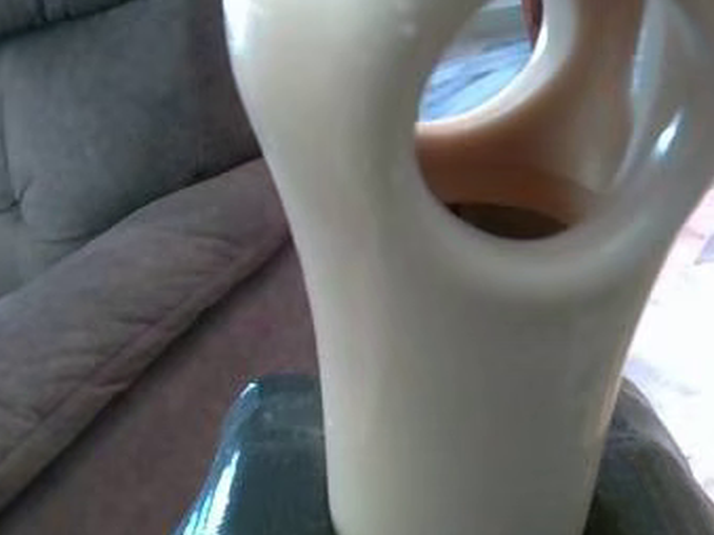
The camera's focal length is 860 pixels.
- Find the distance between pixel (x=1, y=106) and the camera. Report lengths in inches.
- 40.4 inches
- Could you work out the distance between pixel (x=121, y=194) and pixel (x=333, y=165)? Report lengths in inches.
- 34.8 inches
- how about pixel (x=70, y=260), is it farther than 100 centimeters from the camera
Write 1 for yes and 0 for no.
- 0
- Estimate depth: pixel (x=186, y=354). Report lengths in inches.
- 32.0 inches
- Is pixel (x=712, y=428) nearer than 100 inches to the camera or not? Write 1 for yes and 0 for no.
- 1
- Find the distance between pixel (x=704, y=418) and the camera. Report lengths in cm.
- 115.1 centimeters
